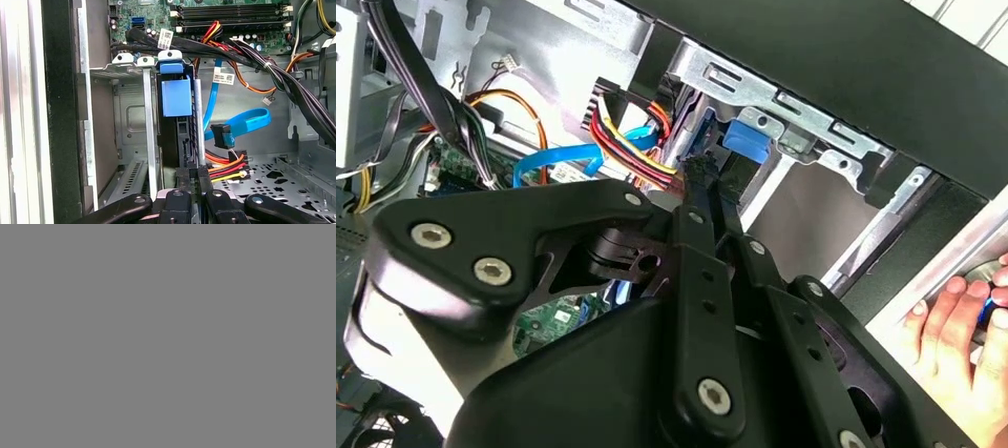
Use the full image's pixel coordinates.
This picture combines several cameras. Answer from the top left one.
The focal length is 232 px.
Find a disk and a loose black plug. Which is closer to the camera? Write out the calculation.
Disk: pixel (176, 97), depth ~ 16.8 cm
Loose black plug: pixel (221, 136), depth ~ 21.0 cm
Comparison: 16.8 < 21.0
Closer: disk
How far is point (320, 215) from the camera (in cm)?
19.2
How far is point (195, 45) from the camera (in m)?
0.237
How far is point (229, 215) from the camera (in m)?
0.087
